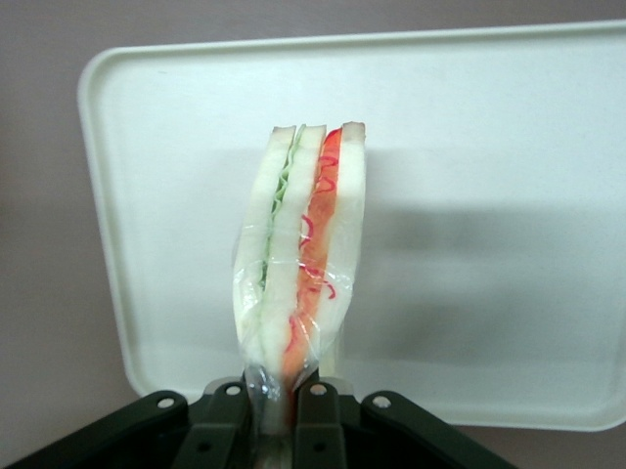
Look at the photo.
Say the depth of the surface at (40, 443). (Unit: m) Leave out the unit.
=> 0.342
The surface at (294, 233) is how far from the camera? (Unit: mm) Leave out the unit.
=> 150
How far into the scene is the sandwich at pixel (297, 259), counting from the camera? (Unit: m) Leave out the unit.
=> 0.143
